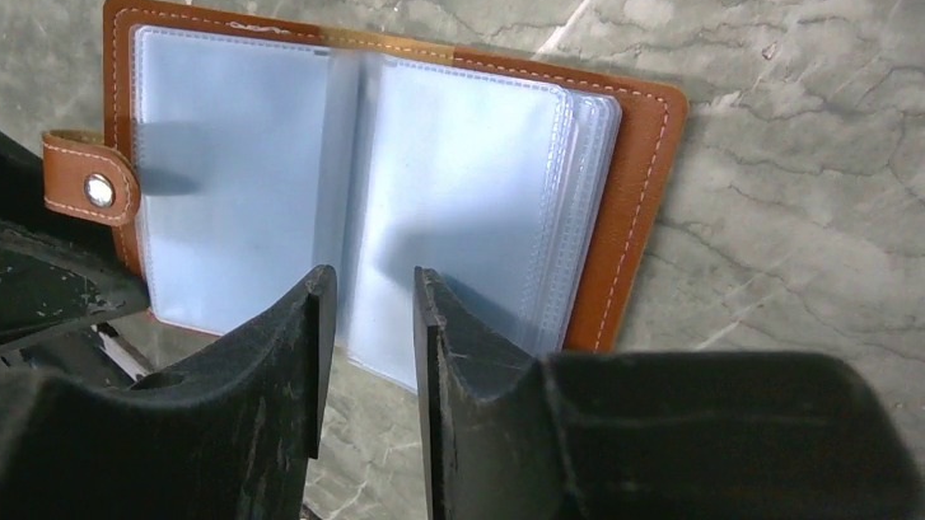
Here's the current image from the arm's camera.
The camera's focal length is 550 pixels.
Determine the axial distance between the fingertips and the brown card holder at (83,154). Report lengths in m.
0.023 m more.
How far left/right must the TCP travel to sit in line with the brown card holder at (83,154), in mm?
77 mm to the left, more or less.
